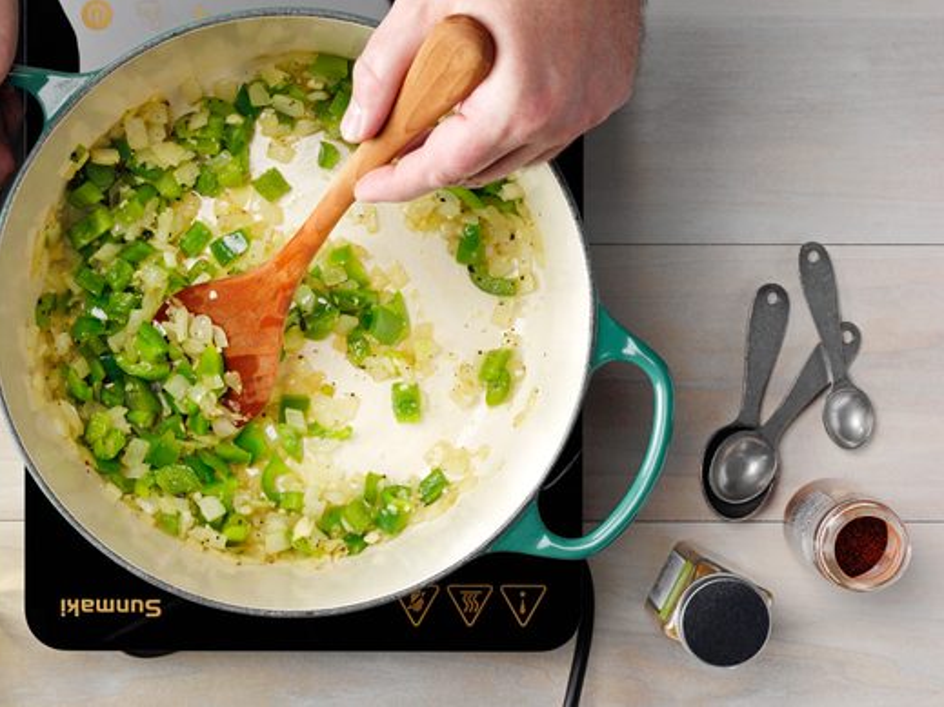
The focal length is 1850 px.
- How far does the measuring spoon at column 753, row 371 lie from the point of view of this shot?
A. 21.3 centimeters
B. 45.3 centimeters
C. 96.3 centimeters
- C. 96.3 centimeters
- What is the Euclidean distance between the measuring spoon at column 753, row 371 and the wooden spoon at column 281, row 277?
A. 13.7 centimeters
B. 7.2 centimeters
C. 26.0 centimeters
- C. 26.0 centimeters
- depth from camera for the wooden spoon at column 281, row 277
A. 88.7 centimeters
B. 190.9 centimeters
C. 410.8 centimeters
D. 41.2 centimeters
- A. 88.7 centimeters
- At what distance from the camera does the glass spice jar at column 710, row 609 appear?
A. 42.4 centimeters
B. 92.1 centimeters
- B. 92.1 centimeters
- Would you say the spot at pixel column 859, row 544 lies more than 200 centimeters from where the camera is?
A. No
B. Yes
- A. No
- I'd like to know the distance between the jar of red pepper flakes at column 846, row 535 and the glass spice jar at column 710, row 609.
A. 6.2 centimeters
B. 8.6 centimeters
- B. 8.6 centimeters
